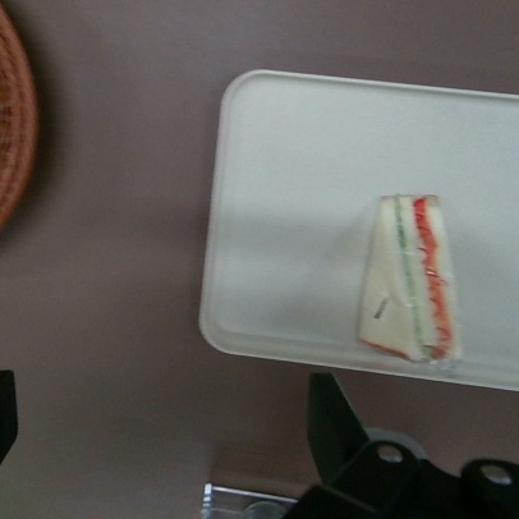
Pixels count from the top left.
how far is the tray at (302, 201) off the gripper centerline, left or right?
right 10.4 cm
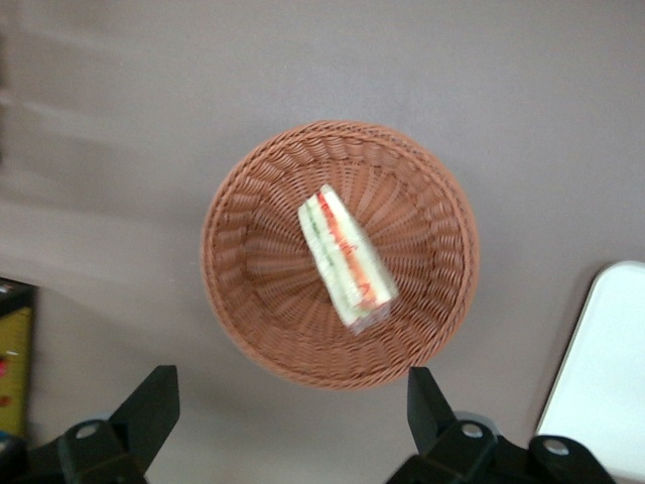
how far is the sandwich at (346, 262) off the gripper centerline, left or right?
right 3.3 cm
